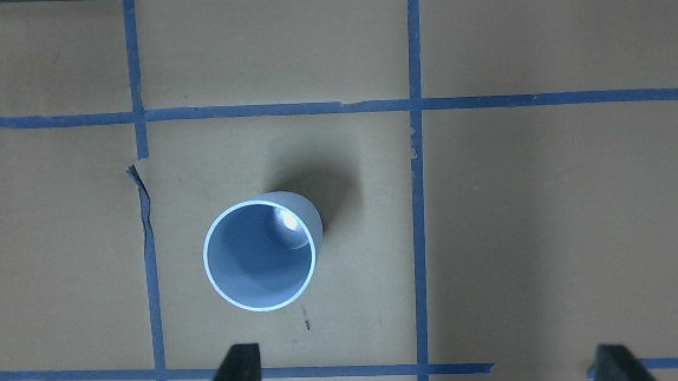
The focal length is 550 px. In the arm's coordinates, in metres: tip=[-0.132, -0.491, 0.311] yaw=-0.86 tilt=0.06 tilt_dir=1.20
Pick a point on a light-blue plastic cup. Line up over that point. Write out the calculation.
Light-blue plastic cup: at (263, 242)
Where the gripper would land: (408, 203)
Offset right in the picture ≈ -0.126 m
Offset up in the picture ≈ -0.031 m
Picture right, in the arm's axes = (cos(yaw), sin(yaw)) = (cos(-0.86), sin(-0.86)) = (0.652, -0.758)
Picture up, in the arm's axes = (-sin(yaw), cos(yaw)) = (0.758, 0.652)
Move = offset right · picture right + offset up · picture up = -0.126 · (0.652, -0.758) + (-0.031) · (0.758, 0.652) = (-0.106, 0.075) m
Goal = tip + move = (-0.132, -0.491) + (-0.106, 0.075) = (-0.238, -0.416) m
Distance to move = √((-0.106)² + 0.075²) = 0.130 m
Already lined up (within 0.02 m)? 0.130 ≥ 0.02, so no
